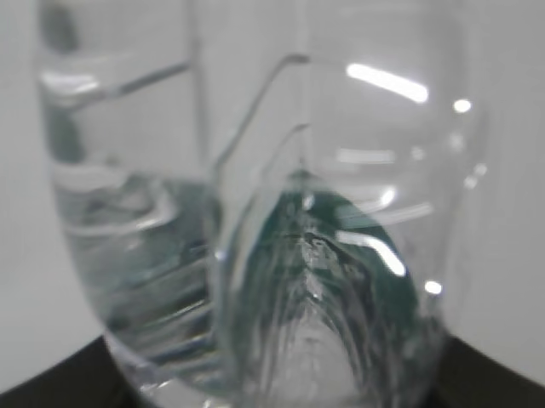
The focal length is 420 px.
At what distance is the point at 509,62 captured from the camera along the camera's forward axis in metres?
0.302

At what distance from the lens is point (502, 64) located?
0.303 m

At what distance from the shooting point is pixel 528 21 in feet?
0.976
